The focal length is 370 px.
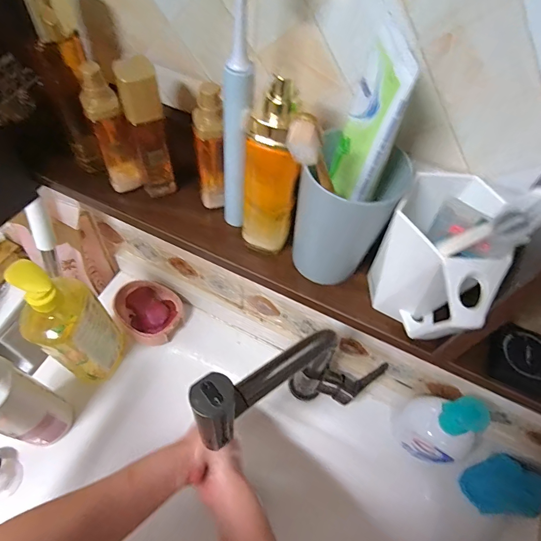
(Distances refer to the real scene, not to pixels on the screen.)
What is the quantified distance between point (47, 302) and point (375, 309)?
373 millimetres

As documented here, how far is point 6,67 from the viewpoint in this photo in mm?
332

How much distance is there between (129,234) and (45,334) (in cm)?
21.7

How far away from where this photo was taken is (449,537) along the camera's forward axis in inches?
20.00

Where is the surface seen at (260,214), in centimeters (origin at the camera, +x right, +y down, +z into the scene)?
(-0.9, -4.7, 32.5)

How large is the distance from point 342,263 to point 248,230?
0.294ft

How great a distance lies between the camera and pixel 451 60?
9.65 inches

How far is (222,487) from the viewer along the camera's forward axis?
42.6 cm

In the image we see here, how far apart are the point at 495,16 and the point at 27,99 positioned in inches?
14.78

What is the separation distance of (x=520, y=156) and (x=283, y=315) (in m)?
0.388

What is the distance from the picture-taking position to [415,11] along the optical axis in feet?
0.770

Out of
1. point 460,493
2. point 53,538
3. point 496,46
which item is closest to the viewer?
point 496,46

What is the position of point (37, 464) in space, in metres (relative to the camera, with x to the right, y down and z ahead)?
(-0.343, 0.287, 0.516)

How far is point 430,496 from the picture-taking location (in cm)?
52.9

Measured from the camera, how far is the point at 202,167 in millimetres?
345

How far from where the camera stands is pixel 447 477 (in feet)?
1.775

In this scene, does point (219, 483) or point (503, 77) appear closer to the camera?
point (503, 77)

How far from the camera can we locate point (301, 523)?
0.549 meters

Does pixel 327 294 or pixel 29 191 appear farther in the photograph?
pixel 29 191

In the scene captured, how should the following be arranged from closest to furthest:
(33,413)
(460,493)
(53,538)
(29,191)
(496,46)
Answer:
(496,46)
(53,538)
(29,191)
(33,413)
(460,493)

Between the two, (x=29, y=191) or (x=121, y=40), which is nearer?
(x=121, y=40)

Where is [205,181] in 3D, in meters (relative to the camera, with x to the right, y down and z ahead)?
(-0.061, -0.081, 0.354)

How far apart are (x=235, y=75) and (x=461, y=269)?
0.628ft
